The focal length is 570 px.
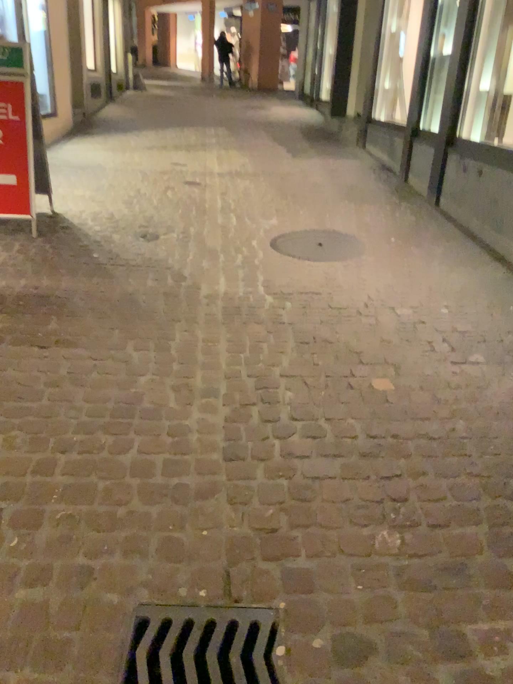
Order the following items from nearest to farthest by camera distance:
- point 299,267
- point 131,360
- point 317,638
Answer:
1. point 317,638
2. point 131,360
3. point 299,267

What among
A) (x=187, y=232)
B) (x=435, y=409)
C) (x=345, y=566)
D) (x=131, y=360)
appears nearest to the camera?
(x=345, y=566)

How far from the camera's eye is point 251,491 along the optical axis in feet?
6.01

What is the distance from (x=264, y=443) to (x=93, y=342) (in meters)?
1.04

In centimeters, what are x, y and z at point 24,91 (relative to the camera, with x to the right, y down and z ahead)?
(-149, -157, 364)

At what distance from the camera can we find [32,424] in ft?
6.70

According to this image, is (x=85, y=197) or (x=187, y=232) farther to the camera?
(x=85, y=197)

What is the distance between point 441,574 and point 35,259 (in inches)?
116

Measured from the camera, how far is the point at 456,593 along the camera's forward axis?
149 centimetres

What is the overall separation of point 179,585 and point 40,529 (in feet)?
1.45

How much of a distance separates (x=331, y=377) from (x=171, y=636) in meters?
1.29

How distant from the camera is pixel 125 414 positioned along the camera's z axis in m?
2.15

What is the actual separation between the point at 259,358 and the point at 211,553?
3.66 feet

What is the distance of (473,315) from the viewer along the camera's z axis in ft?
10.1

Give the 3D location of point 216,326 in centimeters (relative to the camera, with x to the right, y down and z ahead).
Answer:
(-20, -4, 287)

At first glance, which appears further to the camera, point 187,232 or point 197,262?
point 187,232

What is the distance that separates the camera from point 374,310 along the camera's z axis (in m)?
3.09

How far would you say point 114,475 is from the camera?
185 centimetres

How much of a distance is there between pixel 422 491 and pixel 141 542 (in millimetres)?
890

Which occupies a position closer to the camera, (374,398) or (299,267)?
(374,398)

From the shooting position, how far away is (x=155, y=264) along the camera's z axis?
3590 millimetres

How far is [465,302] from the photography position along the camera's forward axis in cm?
323

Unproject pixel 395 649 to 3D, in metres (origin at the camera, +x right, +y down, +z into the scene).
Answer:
(0.33, 0.75, 1.35)
